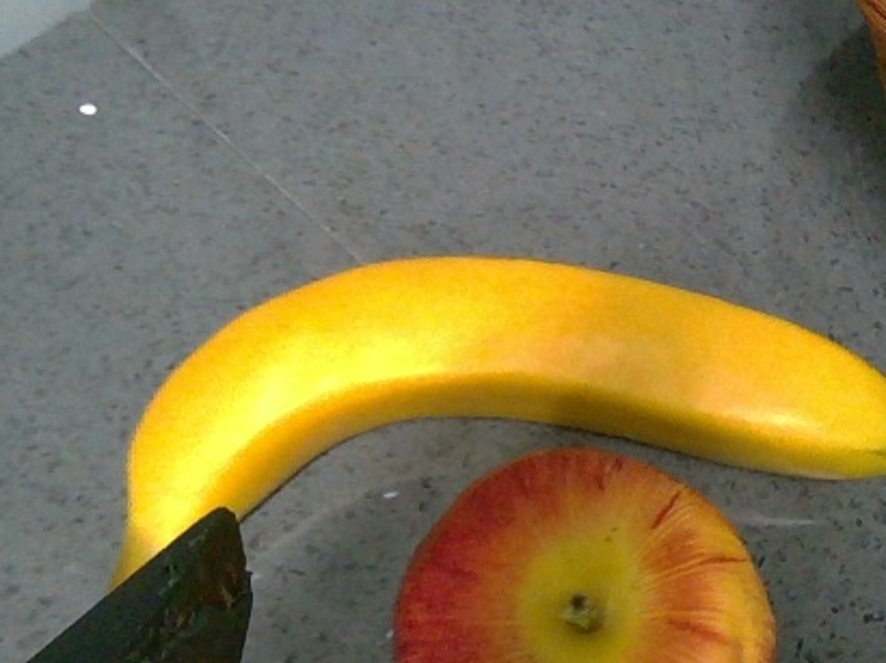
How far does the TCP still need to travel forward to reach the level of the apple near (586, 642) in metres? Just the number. 0.018
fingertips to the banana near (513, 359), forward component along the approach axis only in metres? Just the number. 0.094
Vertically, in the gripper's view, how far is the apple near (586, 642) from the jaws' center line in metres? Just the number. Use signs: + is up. -0.043
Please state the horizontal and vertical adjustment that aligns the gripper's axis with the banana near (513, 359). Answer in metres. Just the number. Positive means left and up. 0.008, -0.036
